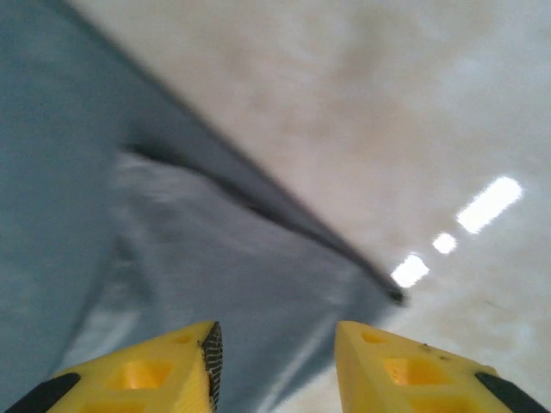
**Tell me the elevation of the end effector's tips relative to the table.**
Around 0.070m.

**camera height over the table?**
Around 0.146m.

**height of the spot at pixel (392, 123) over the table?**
Around 0.000m.

